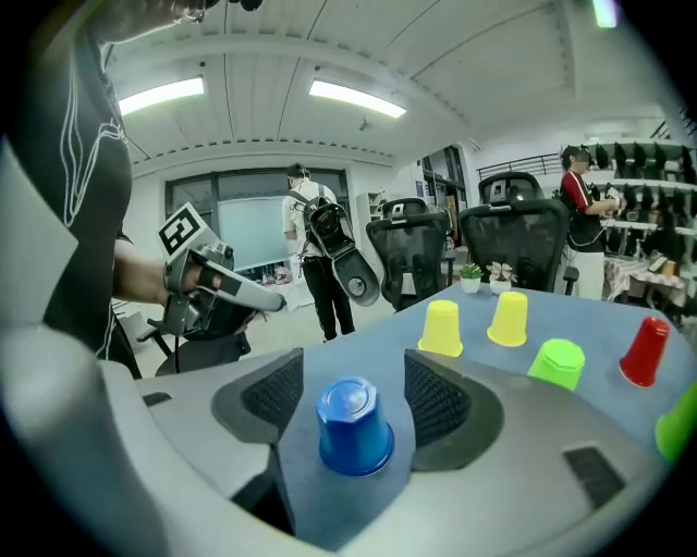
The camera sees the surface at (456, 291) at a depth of 0.476 metres.
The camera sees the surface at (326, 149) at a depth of 2.712 metres.
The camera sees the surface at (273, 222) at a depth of 2.847 metres.
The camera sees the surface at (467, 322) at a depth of 0.303 metres.
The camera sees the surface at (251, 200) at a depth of 2.609 metres.
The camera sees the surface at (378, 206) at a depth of 3.033 metres.
